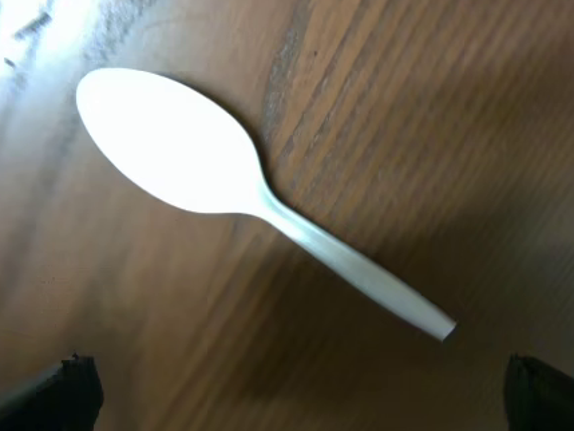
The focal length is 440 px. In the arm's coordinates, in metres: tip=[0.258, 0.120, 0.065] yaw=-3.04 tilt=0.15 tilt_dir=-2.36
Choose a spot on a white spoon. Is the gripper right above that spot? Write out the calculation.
White spoon: at (169, 138)
Where the gripper would land: (268, 241)
Gap right in the picture ≈ -0.034 m
Gap up in the picture ≈ 0.041 m
Picture right, in the arm's axes = (cos(yaw), sin(yaw)) = (cos(-3.04), sin(-3.04)) = (-0.995, -0.101)
Picture up, in the arm's axes = (-sin(yaw), cos(yaw)) = (0.101, -0.995)
Move = gap right × picture right + gap up × picture up = -0.034 × (-0.995, -0.101) + 0.041 × (0.101, -0.995) = (0.038, -0.037) m
Target = tip + move = (0.258, 0.120) + (0.038, -0.037) = (0.296, 0.083) m
Length of the move = √(0.038² + (-0.037)²) = 0.053 m
Lined up (within 0.02 m)? 0.053 ≥ 0.02, so no
